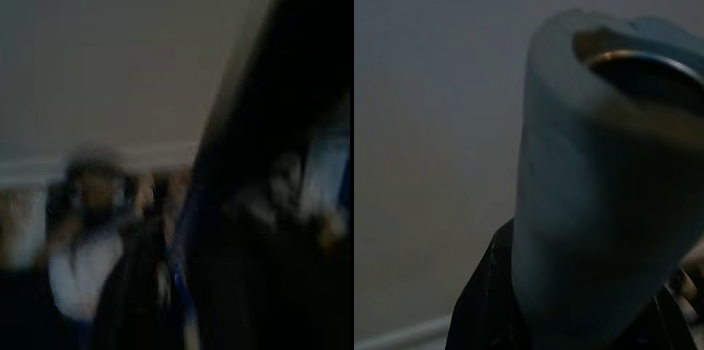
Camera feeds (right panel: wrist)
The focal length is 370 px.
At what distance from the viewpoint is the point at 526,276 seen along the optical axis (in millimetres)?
62

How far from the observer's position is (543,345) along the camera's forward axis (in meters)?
0.07

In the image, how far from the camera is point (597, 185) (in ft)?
0.17

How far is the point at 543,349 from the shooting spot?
2.66 inches

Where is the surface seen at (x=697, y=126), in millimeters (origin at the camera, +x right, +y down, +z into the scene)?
(25, -7, 54)

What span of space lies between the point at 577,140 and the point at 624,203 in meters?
0.01

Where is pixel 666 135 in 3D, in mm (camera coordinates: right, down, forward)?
(17, -5, 47)

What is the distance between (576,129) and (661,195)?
0.01 metres

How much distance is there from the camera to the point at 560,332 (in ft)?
0.21

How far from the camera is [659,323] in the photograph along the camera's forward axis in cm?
6.6

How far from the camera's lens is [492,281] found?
0.07 m

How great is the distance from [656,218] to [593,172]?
0.01 metres

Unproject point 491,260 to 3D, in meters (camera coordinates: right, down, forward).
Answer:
(-0.007, 0.017, 0.073)

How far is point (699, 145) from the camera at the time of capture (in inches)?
1.97

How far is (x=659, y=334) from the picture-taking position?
0.06m
